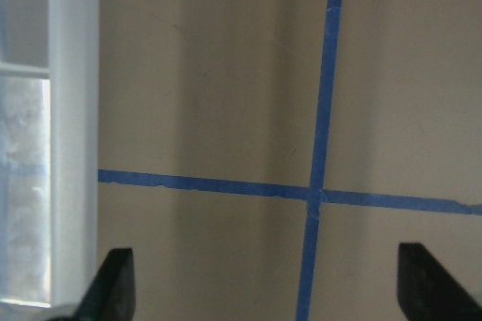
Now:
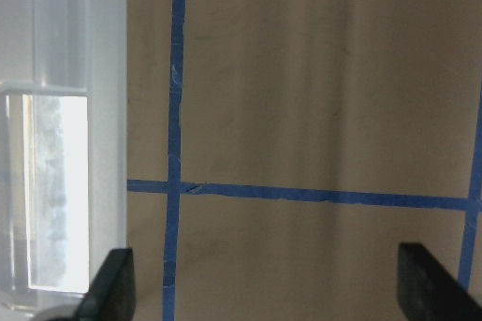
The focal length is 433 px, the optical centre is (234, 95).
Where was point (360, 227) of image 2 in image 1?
[197, 215]
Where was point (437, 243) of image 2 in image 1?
[278, 234]
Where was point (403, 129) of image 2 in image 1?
[240, 112]
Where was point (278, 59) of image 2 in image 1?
[106, 34]
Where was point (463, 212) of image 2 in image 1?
[305, 202]
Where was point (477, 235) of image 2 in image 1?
[320, 226]
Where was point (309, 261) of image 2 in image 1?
[145, 249]
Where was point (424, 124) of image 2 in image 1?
[261, 107]
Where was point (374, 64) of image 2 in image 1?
[207, 41]
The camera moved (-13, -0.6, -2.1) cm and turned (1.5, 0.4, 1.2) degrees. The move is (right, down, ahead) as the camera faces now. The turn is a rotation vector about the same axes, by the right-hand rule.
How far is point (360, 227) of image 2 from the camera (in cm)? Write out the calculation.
Match in image 1: (197, 215)
Lens distortion: small
Without the rotation = (197, 215) rotated by (-1.5, -0.4, -1.2) degrees = (196, 228)
Disparity in x = 196 - 360 = -164 px
Pixels from centre = 196 - 234 = -38 px
Depth = (focal length * move right - pixels from centre * move ahead) / disparity = (433 * (-13) - (-38) * (-2.1)) / (-164) = (-5629 - 79.8) / (-164) = -5708.8 / (-164) = 34.8 cm
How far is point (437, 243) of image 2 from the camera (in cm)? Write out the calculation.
Match in image 1: (278, 234)
Lens distortion: small
Without the rotation = (278, 234) rotated by (-1.5, -0.4, -1.2) degrees = (278, 246)
Disparity in x = 278 - 437 = -159 px
Pixels from centre = 278 - 234 = 44 px
Depth = (focal length * move right - pixels from centre * move ahead) / disparity = (433 * (-13) - 44 * (-2.1)) / (-159) = (-5629 - (-92.4)) / (-159) = -5536.6 / (-159) = 34.8 cm
